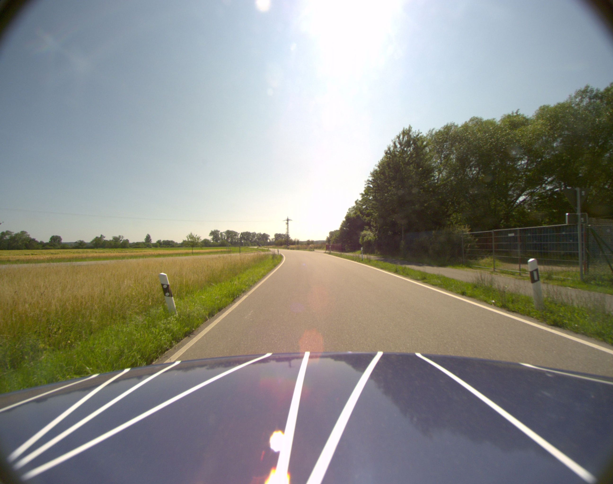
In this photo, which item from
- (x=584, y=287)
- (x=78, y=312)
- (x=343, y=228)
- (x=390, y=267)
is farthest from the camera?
(x=343, y=228)

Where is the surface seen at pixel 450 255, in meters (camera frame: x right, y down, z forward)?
(10.80, 1.02, 16.06)

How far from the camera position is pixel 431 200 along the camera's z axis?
19.6 m

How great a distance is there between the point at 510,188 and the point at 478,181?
4.63 m

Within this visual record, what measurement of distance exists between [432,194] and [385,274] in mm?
15155

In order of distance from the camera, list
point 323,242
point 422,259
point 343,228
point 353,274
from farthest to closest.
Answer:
1. point 323,242
2. point 343,228
3. point 422,259
4. point 353,274

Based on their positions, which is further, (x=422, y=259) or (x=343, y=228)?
(x=343, y=228)

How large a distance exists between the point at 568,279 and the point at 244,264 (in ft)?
48.9

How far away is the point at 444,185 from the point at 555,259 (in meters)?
10.0

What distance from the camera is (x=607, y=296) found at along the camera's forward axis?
5513mm

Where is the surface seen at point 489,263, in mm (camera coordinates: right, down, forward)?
(10467, 1231, 12196)

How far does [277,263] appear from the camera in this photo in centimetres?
1704

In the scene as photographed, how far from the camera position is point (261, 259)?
20278mm

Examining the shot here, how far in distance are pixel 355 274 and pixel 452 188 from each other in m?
15.9

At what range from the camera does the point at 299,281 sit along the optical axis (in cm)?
955

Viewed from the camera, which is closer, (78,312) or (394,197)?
(78,312)

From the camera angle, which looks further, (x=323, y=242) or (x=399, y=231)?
(x=323, y=242)

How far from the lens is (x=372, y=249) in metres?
24.9

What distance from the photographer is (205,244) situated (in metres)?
42.2

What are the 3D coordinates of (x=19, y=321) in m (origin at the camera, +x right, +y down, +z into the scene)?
(-5.13, 1.43, 3.87)

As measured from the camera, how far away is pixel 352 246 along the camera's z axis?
113 feet

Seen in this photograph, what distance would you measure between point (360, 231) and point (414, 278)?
2541 centimetres

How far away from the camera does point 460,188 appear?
21.1 metres
